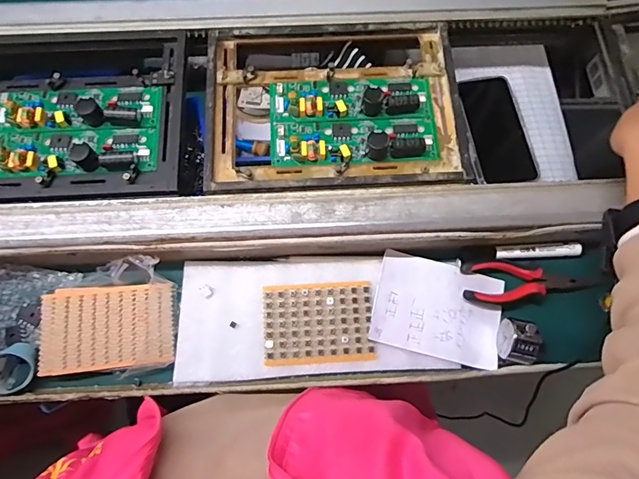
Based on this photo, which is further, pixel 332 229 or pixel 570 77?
pixel 570 77

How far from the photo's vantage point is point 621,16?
542 millimetres

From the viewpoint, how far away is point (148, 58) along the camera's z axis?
650 millimetres

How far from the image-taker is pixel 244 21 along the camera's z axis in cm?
54.8

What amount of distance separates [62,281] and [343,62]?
17.70 inches

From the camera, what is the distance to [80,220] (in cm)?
45.6

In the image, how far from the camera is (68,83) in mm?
522

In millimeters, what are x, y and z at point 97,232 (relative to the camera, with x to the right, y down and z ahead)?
(-234, -8, 447)

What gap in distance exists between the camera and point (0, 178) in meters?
0.485

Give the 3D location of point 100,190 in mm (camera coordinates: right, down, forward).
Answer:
(-245, -54, 476)

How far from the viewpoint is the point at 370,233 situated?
0.454 m

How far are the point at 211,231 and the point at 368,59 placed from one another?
0.317 metres

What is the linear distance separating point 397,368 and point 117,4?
1.862 ft

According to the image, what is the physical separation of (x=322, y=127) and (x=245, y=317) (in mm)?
238

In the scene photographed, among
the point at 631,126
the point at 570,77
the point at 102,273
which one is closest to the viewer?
the point at 631,126

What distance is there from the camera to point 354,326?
477mm

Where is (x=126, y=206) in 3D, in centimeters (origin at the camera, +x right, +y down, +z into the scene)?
(-20.8, -3.5, 45.9)

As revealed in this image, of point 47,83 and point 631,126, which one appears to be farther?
point 47,83

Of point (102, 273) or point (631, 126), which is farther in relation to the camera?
point (102, 273)

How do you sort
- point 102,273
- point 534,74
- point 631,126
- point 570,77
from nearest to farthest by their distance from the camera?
point 631,126 < point 102,273 < point 534,74 < point 570,77

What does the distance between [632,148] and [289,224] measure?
34.2cm

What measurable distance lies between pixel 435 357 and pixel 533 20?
18.00 inches

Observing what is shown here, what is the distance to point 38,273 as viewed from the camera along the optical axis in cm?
49.4
